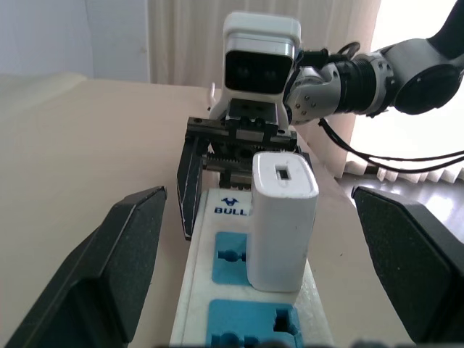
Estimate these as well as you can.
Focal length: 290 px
What does the white charger at pixel (283, 217) measure lengthwise?
A) 0.061 m B) 0.023 m C) 0.038 m
A
Measure the width of the white charger at pixel (283, 217) from the image. [meters]
0.024 m.
